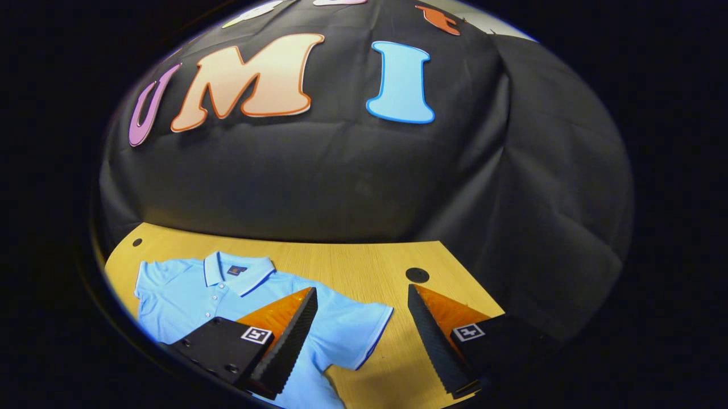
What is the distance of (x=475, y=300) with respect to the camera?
0.268 meters

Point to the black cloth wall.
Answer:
(341, 170)

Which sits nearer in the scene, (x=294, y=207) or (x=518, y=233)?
(x=294, y=207)

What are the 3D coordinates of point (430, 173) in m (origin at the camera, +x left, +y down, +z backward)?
(-0.170, -0.103, -0.436)

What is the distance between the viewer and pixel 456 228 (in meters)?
0.548

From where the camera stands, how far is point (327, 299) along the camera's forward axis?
0.882 ft

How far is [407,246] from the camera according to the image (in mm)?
453

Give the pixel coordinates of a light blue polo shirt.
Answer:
(187, 295)

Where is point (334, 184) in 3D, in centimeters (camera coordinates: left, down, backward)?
(6.4, -6.0, -38.4)

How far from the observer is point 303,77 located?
0.880 feet

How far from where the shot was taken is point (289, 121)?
0.303m

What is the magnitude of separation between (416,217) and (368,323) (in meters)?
0.344

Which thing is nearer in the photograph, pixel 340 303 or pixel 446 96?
pixel 340 303

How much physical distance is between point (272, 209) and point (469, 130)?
569mm

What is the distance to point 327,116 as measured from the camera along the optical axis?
321 mm

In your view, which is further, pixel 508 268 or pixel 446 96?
pixel 508 268

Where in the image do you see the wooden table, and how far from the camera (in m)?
[352,264], 0.372 m

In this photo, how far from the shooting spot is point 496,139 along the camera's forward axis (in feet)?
1.473

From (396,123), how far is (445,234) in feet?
1.349

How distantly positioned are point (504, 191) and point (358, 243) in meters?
0.545
